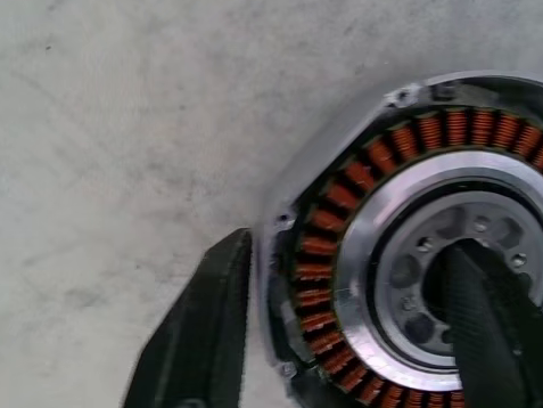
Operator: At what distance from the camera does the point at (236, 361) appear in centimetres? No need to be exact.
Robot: 8 cm
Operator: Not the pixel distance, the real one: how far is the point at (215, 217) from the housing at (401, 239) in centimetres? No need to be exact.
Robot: 4 cm
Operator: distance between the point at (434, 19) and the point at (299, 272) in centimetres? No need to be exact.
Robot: 6 cm
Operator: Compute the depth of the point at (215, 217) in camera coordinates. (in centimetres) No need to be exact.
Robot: 10 cm
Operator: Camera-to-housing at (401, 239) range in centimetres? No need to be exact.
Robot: 9 cm
